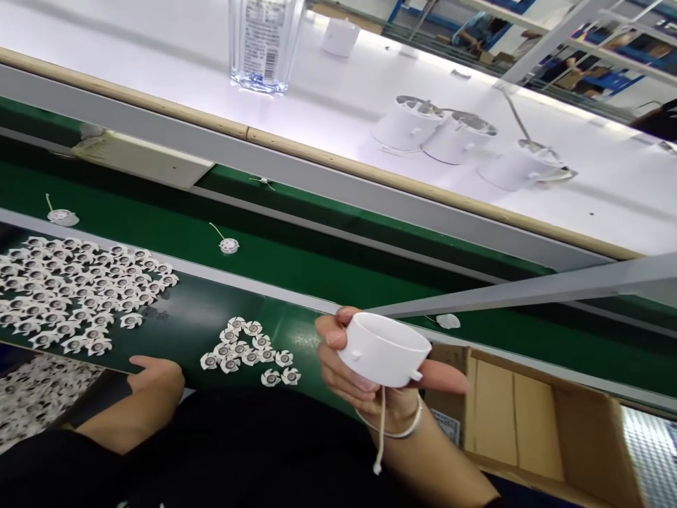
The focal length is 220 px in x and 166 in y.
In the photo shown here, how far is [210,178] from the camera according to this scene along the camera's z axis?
65.0 centimetres

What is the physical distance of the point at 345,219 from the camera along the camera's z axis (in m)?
0.76

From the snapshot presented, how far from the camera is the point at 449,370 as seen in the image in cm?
15.3

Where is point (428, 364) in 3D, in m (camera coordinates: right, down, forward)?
(0.053, 0.091, 0.156)

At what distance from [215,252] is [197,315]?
0.24 m

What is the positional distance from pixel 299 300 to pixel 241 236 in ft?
1.01

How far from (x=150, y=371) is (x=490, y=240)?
0.65 m

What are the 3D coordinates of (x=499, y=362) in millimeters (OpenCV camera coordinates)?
(387, 359, 671)

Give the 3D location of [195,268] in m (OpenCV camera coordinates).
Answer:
(-0.377, 0.053, 0.508)

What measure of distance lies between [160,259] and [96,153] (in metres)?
0.54

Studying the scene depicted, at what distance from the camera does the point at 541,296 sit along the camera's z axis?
0.38m

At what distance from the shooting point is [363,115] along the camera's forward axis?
243 millimetres

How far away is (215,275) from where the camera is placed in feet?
1.72

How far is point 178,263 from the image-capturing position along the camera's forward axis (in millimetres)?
491

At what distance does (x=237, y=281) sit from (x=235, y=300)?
62mm

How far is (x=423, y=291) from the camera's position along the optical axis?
94.8 centimetres

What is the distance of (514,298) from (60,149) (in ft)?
3.84

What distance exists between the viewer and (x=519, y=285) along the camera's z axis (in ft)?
1.25
